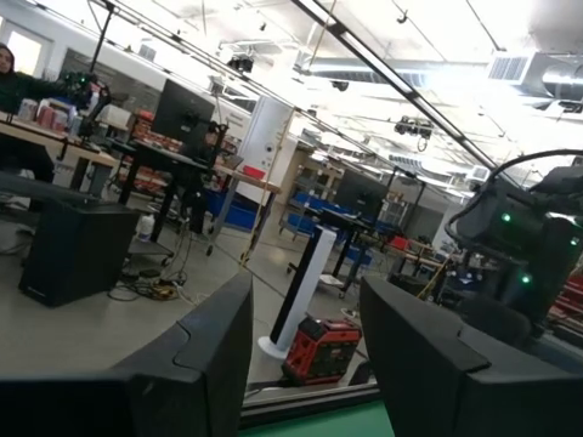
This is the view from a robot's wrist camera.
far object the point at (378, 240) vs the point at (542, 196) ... the point at (378, 240)
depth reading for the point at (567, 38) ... 3.0 metres
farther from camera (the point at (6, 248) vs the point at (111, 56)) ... the point at (111, 56)
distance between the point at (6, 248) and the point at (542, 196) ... 2.7 metres
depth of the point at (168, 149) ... 2.9 metres
